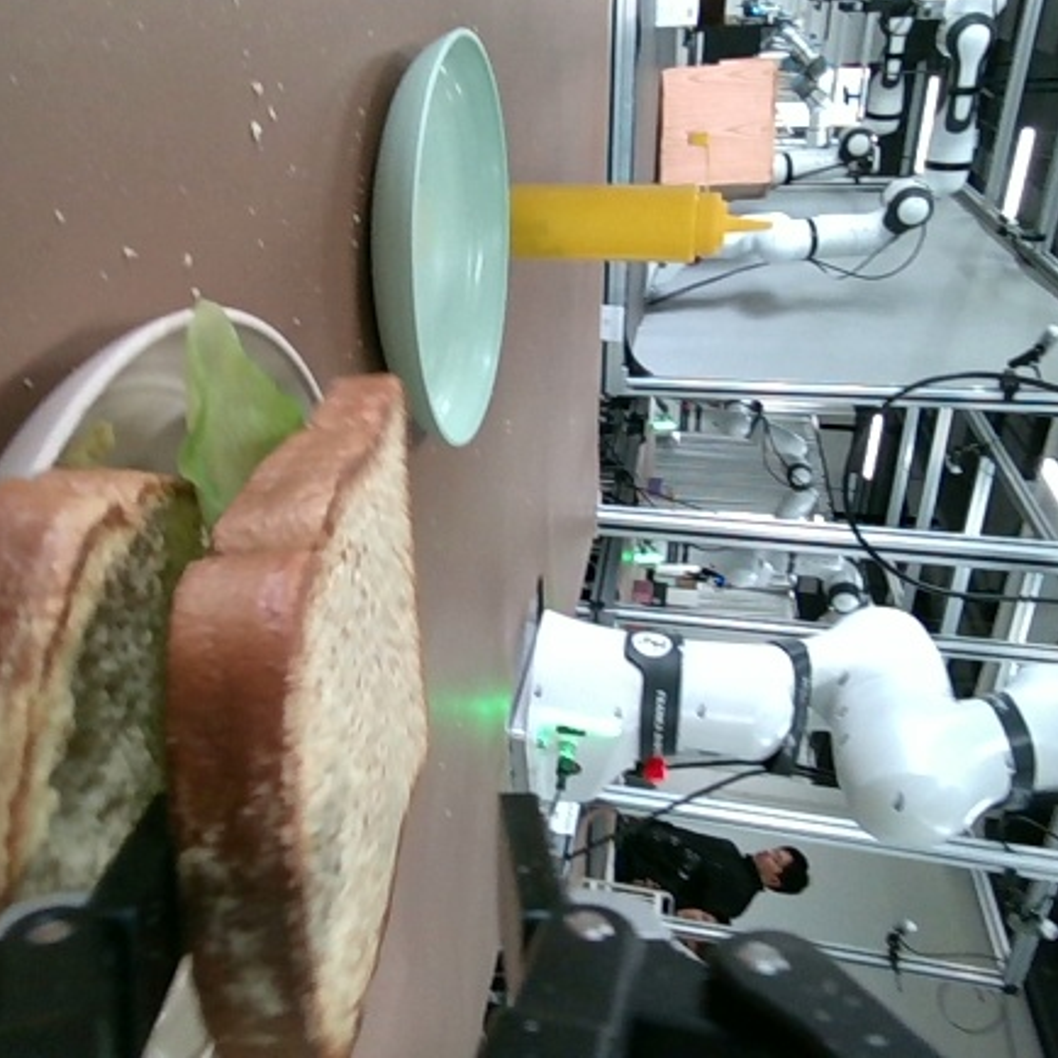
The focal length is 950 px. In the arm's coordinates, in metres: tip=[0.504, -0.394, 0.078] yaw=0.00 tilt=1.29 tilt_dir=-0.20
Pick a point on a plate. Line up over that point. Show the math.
Plate: pixel (440, 186)
Where the gripper would land: (348, 841)
Gap right in the picture ≈ 0.368 m
Gap up in the picture ≈ 0.117 m
Picture right, in the arm's axes = (cos(yaw), sin(yaw)) = (cos(0.00), sin(0.00)) = (1.000, 0.000)
Picture up, in the arm's axes = (-sin(yaw), cos(yaw)) = (0.000, 1.000)
Move = gap right · picture right + gap up · picture up = 0.368 · (1.000, 0.000) + 0.117 · (0.000, 1.000) = (0.368, 0.117) m
Target = tip + move = (0.504, -0.394) + (0.368, 0.117) = (0.872, -0.277) m
Length of the move = √(0.368² + 0.117²) = 0.386 m
Lined up to begin with (within 0.02 m)? 0.386 ≥ 0.02, so no
